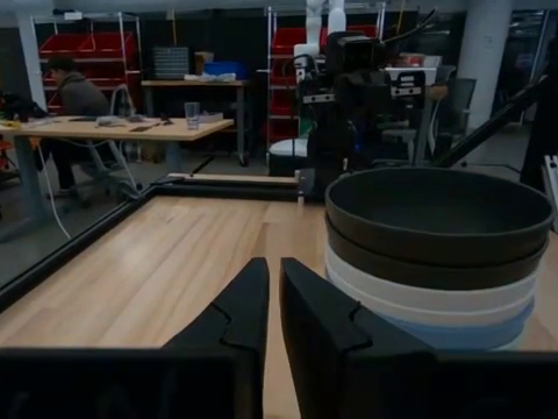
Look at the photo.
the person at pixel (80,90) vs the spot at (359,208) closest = spot at (359,208)
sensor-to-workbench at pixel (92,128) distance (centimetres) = 238
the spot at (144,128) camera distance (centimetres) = 237
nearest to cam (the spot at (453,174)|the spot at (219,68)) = spot at (453,174)
